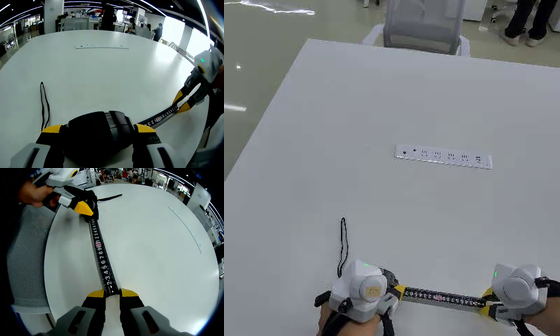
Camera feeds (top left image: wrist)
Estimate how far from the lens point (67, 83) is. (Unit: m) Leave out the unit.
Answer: 0.202
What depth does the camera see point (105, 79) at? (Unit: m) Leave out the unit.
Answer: 0.242
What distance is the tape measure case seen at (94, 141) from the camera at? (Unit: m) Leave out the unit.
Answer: 0.064
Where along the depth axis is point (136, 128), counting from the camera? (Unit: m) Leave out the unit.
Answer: 0.098
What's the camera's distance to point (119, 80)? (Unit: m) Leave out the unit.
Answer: 0.252
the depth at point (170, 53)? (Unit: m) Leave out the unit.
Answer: 0.862
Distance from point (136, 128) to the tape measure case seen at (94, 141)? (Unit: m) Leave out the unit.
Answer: 0.057
